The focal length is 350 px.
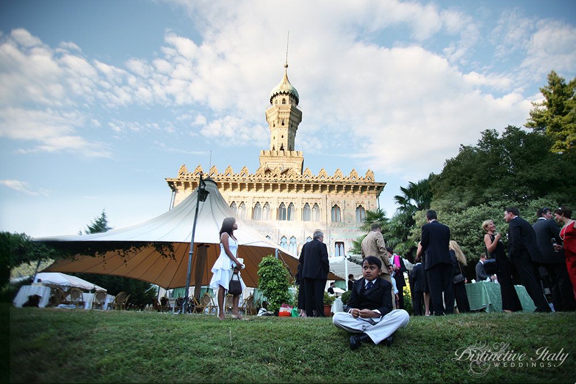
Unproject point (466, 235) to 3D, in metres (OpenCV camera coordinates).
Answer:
(10.56, 2.59, 20.69)

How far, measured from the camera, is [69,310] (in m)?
6.24

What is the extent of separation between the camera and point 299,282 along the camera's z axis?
8.26m

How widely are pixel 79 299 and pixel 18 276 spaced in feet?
40.4

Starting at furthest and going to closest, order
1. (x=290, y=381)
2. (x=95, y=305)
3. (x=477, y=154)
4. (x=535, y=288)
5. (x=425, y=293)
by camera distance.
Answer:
(x=477, y=154) → (x=95, y=305) → (x=425, y=293) → (x=535, y=288) → (x=290, y=381)

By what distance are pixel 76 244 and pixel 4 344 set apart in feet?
29.5

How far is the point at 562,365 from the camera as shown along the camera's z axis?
12.8 feet

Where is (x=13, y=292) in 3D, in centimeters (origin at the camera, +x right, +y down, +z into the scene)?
(-230, 84, 293)

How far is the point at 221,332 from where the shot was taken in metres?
4.79

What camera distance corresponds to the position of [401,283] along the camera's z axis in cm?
922

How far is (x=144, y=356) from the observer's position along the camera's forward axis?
3.93m

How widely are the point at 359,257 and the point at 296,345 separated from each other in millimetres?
10997

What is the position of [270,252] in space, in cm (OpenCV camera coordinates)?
(-72, 247, 1424)

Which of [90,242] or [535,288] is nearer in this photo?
[535,288]

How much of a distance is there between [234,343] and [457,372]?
262 cm

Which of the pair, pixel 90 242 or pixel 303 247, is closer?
pixel 303 247

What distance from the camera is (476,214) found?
20453 millimetres

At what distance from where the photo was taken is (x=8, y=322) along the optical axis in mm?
2711

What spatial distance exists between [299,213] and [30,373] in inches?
1103

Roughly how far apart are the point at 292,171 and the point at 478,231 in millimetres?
19667

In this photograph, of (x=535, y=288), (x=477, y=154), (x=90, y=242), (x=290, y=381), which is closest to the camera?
(x=290, y=381)

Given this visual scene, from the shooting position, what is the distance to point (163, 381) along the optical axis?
3.42m

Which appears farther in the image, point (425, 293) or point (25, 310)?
point (425, 293)
